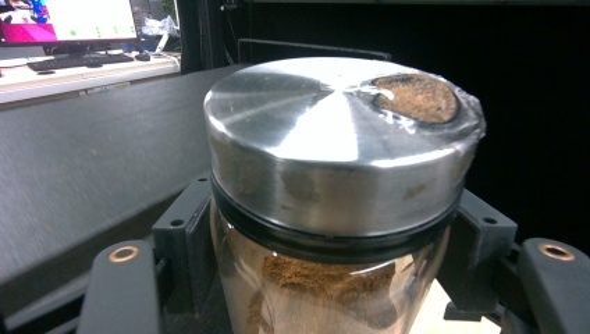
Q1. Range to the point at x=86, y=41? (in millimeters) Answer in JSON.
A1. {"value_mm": 1633}

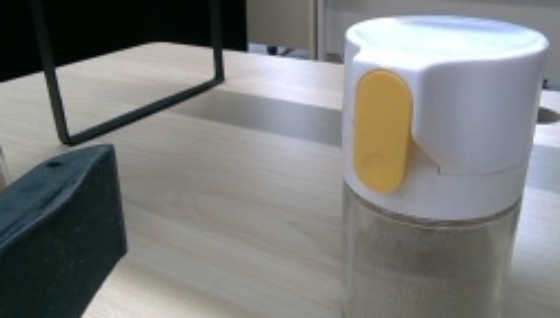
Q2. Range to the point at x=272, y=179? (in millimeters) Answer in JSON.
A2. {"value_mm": 373}

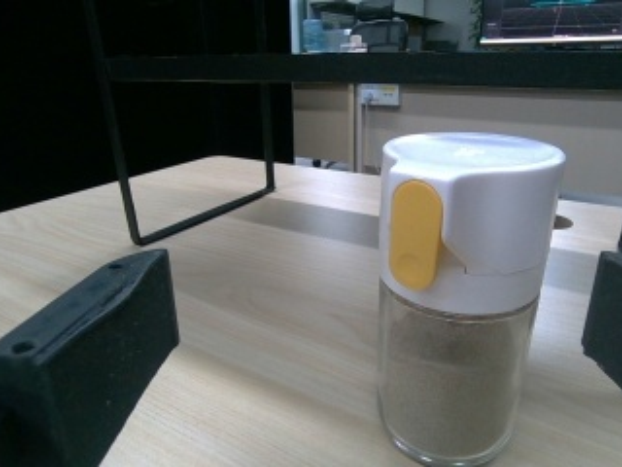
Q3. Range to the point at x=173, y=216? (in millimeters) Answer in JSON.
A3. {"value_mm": 536}

